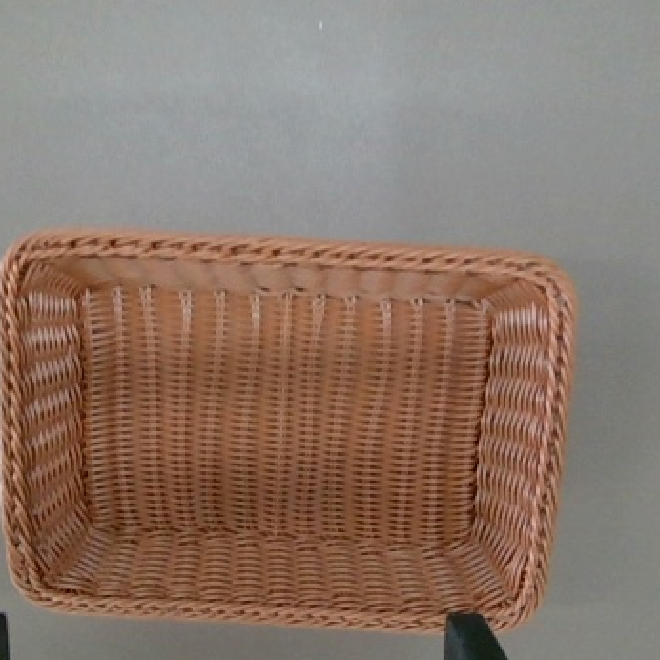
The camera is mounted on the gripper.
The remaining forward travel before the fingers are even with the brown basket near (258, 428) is 0.344 m.
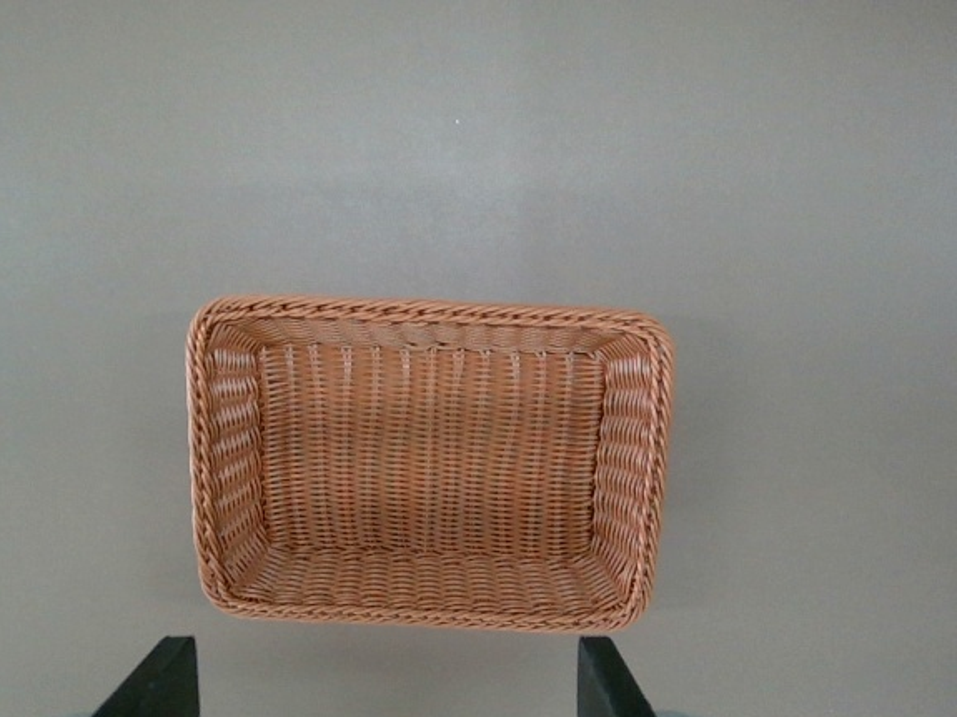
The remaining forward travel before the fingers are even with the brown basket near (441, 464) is 0.363 m.
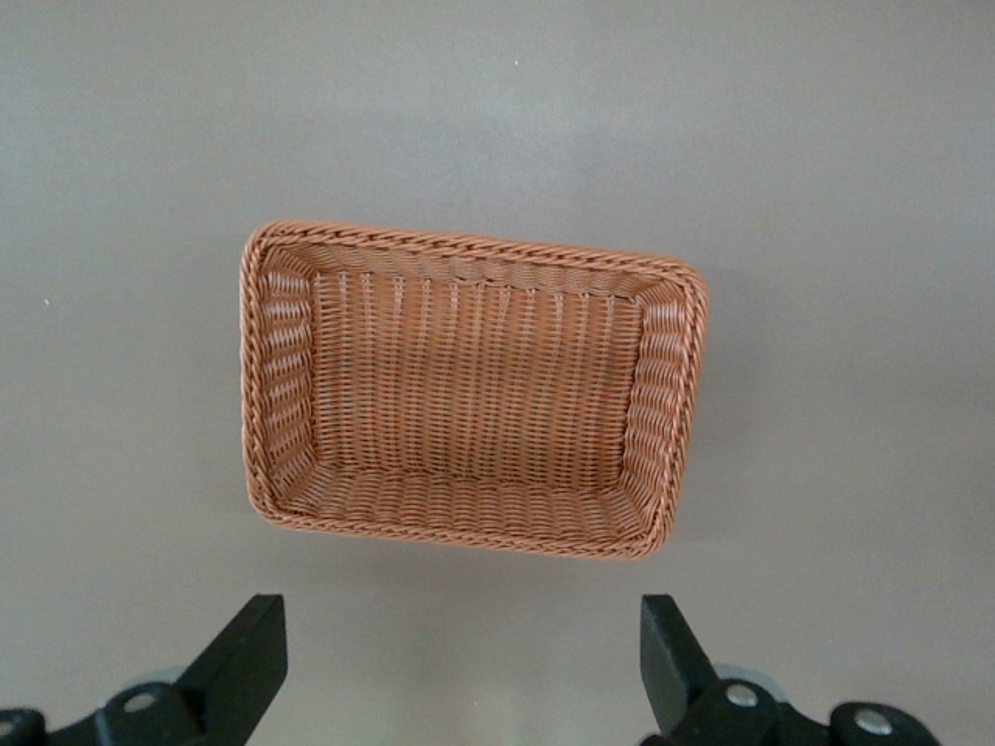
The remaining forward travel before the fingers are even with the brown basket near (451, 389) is 0.357 m.
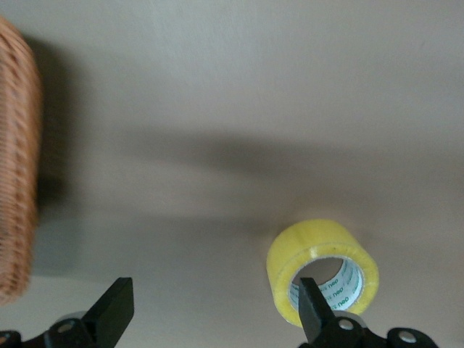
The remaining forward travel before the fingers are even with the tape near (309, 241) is 0.113 m.
